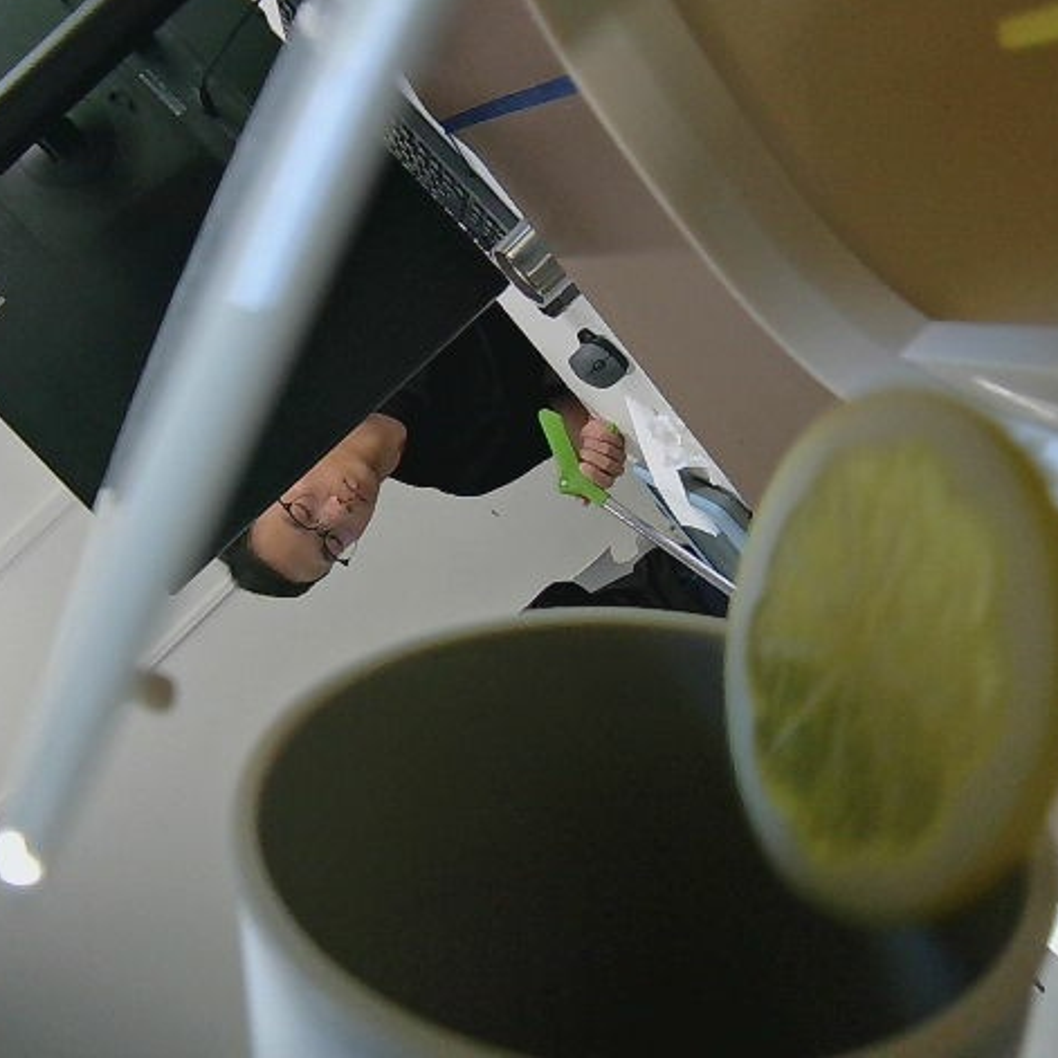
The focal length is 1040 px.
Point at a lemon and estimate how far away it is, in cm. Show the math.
Pixel: (906, 652)
Opposite edges: (908, 391), (908, 919)
Apparent size = 919 − 391 = 528 px
Real size ≈ 7.1 cm
Depth = focal length × real size / apparent size = 1040 × 7.1 / 528 = 14.0 cm
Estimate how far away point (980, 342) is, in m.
0.15
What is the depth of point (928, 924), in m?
0.13
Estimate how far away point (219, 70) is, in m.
0.72
